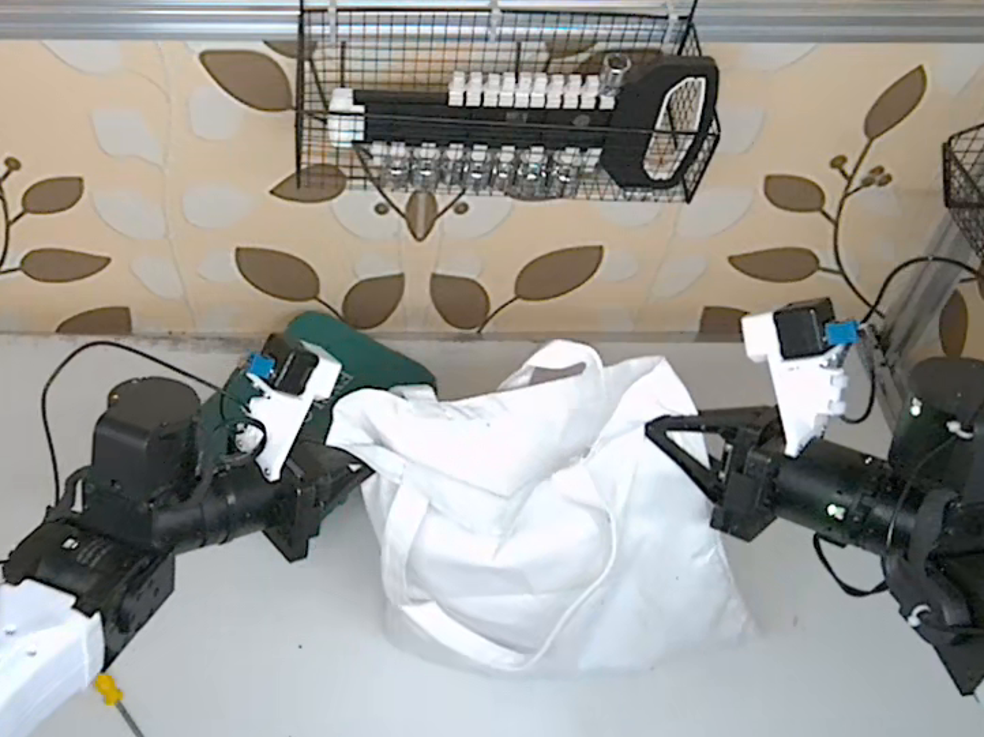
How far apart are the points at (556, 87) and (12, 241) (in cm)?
65.3
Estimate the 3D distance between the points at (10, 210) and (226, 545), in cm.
63.0
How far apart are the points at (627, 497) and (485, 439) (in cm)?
11.5
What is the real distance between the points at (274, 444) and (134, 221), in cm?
55.4
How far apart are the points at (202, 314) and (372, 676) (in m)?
0.538
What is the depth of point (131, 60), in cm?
98.7
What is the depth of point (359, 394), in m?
0.736
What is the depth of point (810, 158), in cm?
107.1
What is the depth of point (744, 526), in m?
0.627
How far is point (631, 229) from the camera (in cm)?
113.3
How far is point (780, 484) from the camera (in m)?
0.625
